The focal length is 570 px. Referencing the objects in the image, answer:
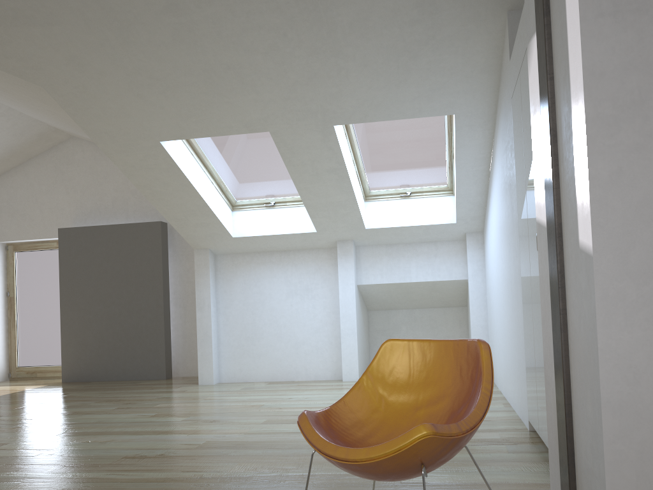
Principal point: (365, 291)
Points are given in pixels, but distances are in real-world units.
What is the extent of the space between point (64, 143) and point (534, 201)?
316 inches

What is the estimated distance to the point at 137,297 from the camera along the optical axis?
805 centimetres

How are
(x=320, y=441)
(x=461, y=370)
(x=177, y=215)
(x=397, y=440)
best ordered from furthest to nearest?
(x=177, y=215) > (x=461, y=370) > (x=320, y=441) > (x=397, y=440)

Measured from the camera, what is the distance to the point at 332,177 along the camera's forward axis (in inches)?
224

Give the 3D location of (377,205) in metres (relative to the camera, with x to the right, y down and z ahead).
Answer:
(0.14, -1.01, 6.64)

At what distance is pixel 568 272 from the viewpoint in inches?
62.7

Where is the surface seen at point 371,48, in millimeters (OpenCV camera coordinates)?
(43, -1798, 4176)

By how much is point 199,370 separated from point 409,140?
151 inches

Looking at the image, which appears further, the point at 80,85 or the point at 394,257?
the point at 394,257

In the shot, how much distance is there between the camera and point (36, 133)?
26.7ft

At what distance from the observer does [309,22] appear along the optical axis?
3.97 meters

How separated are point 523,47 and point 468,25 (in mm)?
910

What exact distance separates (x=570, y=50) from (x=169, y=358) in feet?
25.0

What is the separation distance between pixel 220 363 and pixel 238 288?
3.24 ft

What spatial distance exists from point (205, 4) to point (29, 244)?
6.67 m

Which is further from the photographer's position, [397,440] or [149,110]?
[149,110]

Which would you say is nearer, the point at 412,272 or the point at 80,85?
the point at 80,85

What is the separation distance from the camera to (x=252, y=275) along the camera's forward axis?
7.26m

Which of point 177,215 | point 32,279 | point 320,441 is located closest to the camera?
point 320,441

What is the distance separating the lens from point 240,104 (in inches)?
187

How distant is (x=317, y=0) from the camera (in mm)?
3806

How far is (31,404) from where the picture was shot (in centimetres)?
604

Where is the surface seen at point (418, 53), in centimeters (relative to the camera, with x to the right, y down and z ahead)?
(39, -178, 421)
